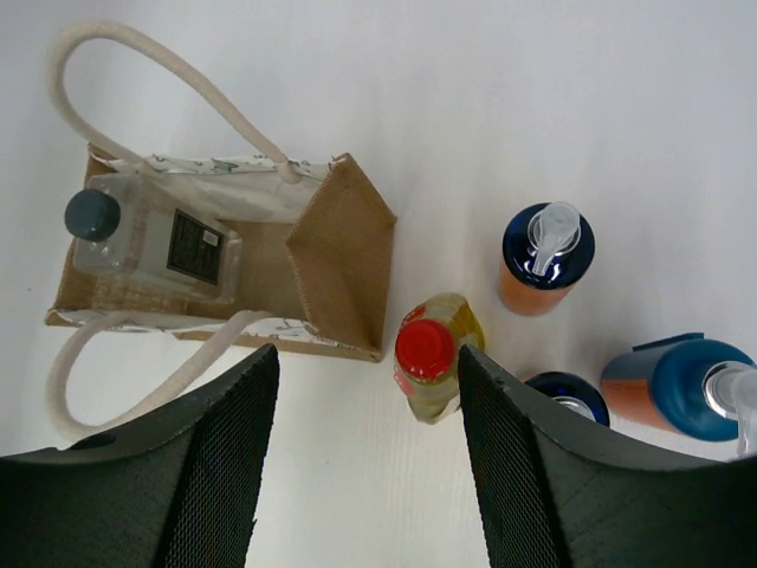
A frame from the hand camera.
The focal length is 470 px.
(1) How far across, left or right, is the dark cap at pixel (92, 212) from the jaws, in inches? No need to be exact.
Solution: 8 left
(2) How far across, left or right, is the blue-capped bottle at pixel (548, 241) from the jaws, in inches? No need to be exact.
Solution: 4 right
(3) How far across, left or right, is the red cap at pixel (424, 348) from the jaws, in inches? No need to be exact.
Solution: 1 right
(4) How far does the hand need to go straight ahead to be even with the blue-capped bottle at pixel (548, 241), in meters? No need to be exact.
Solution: 0.10
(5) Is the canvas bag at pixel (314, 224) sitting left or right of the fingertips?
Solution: left
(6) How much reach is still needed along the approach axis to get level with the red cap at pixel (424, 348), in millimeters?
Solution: 40
